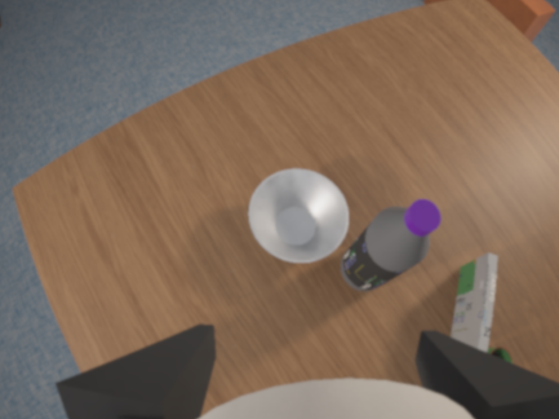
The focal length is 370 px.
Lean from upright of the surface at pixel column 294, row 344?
90°
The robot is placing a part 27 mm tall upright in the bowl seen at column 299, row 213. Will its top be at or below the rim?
yes
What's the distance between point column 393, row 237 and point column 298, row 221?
178 mm
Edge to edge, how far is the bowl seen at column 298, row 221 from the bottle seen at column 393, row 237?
13 mm
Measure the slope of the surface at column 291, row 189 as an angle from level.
52°
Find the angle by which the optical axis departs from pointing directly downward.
23°
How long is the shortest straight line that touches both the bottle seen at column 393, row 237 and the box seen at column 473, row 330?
110 mm
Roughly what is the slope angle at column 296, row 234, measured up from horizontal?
0°
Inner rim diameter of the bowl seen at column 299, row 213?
116 mm
